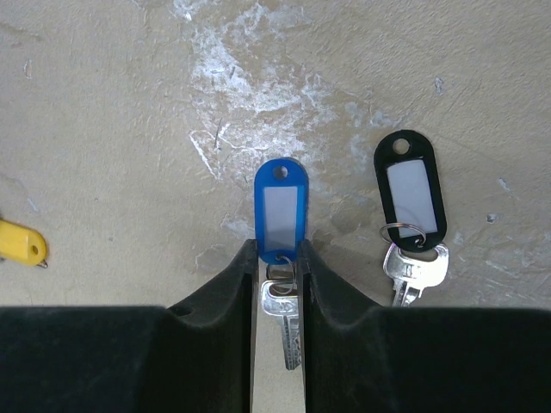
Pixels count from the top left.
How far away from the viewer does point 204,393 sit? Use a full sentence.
Point 204,393 is at a depth of 0.049 m.
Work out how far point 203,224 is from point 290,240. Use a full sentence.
The straight-line distance between point 203,224 and point 290,240 is 0.044 m.
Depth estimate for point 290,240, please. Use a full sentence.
Relative to the camera, point 290,240 sits at a depth of 0.151 m.
